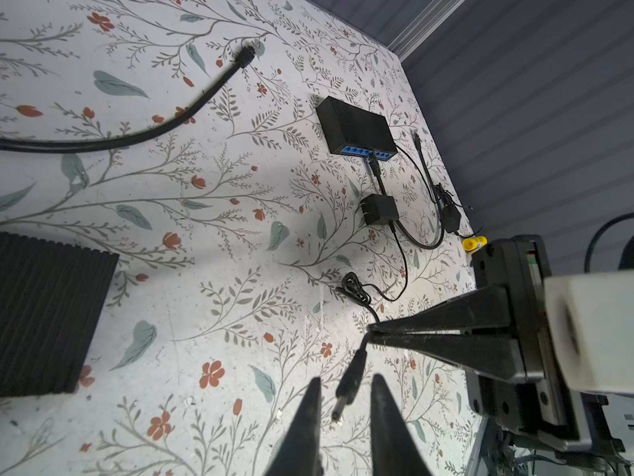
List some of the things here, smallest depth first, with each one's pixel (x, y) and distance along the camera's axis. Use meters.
- black power adapter: [377, 209], 0.355 m
- black network switch: [348, 129], 0.367 m

